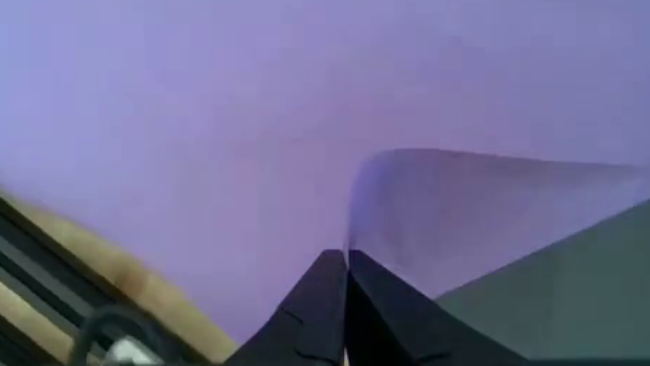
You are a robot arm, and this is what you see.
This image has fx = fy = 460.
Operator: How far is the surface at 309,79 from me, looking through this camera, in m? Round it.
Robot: I'd estimate 0.18 m.
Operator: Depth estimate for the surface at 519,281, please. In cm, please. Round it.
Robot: 18 cm or so.
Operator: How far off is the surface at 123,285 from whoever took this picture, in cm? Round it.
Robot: It's roughly 21 cm from the lens.
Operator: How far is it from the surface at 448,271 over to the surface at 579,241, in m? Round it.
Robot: Best guess: 0.05 m.
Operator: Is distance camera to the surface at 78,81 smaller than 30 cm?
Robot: yes
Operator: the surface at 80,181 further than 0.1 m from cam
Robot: yes
